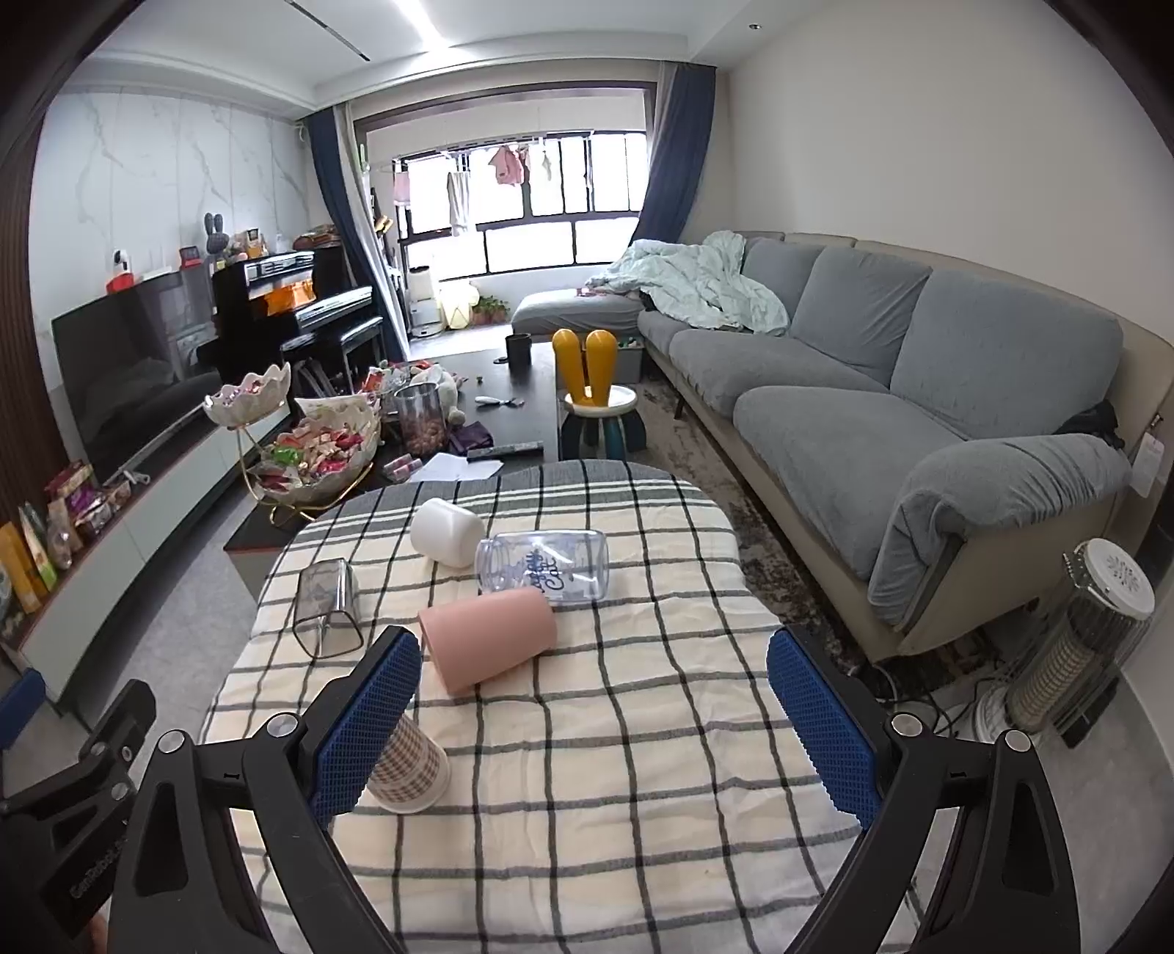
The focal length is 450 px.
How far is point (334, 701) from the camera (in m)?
0.08
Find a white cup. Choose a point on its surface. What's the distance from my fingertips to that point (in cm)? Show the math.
Where the fingertips would meet: pixel (596, 630), depth ~ 12.9 cm
White cup: pixel (446, 531), depth ~ 46.5 cm
Ahead = object depth - fingertip depth = 46.5 - 12.9 = 33.6 cm
Right of the fingertips ~ -15.7 cm
Down from the fingertips ~ -0.9 cm
Total distance = sqrt(ahead**2 + right**2 + down**2) = sqrt(33.6**2 + (-15.7)**2 + (-0.9)**2) = 37.1 cm
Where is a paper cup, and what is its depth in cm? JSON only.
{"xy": [409, 776], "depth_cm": 24.9}
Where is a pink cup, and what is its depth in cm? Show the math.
Pixel: (478, 637)
Edges: (474, 597), (508, 669)
Apparent size = sqrt((508 - 474)**2 + (669 - 597)**2) = 80 px
Physical size ~ 6.6 cm
Depth = focal length * physical size / apparent size = 450 * 6.6 / 80 = 37.1 cm
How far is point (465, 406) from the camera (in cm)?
118.2
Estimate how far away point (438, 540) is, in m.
0.47
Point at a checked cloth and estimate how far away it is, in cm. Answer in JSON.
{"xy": [633, 796], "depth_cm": 27.4}
